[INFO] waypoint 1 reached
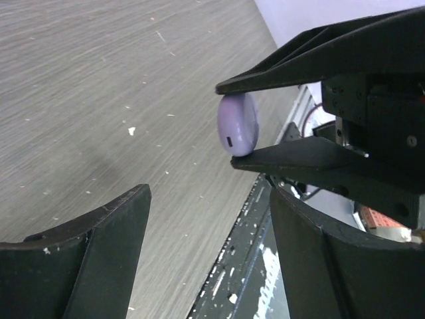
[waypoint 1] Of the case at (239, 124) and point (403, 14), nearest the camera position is point (403, 14).
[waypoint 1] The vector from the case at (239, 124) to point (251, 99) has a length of 25 mm.
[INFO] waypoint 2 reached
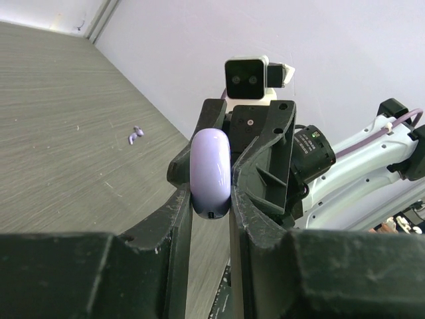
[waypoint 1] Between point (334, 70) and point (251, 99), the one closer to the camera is point (334, 70).
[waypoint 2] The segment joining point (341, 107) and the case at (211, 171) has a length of 686 mm.
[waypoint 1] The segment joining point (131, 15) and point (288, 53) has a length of 240 mm.
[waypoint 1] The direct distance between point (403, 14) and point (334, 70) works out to 33 mm.
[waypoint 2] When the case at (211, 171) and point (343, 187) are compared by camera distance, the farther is point (343, 187).
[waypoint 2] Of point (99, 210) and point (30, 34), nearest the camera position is point (99, 210).
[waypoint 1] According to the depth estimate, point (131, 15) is 323 mm from the camera.
